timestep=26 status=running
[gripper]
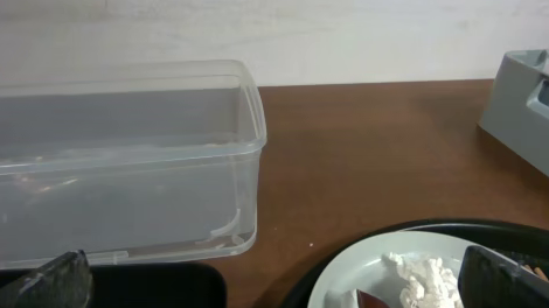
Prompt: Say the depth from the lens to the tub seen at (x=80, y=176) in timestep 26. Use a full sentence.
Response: The tub seen at (x=80, y=176) in timestep 26 sits about 10.4 inches away.

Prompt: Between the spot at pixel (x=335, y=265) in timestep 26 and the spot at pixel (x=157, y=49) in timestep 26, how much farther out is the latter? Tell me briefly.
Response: The gap is 10.8 inches.

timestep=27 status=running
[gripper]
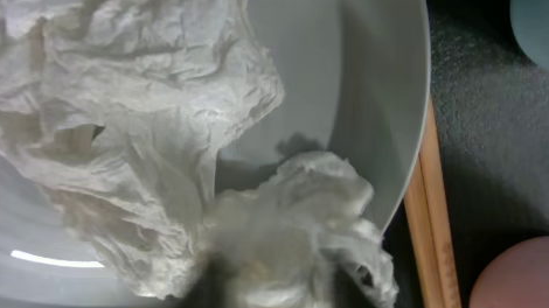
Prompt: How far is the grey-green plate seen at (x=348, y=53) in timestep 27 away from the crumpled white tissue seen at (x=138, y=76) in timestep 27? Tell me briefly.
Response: Around 2.4 inches.

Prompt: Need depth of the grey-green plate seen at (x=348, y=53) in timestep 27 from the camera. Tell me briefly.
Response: 4.5 inches or so.

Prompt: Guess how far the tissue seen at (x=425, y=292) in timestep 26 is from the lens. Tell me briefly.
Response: It's roughly 10.8 inches from the lens.

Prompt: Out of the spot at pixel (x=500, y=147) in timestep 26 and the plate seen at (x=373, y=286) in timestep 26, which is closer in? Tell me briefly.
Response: The plate seen at (x=373, y=286) in timestep 26 is in front.

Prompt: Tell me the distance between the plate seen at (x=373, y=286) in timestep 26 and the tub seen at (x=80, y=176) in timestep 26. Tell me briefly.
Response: They're about 8.9 inches apart.

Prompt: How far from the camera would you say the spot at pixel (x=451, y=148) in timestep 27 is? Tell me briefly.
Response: It's 5.4 inches away.

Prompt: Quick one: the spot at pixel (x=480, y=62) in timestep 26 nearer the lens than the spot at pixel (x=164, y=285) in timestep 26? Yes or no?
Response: no

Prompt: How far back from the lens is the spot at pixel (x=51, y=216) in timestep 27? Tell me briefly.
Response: Looks like 4.5 inches.

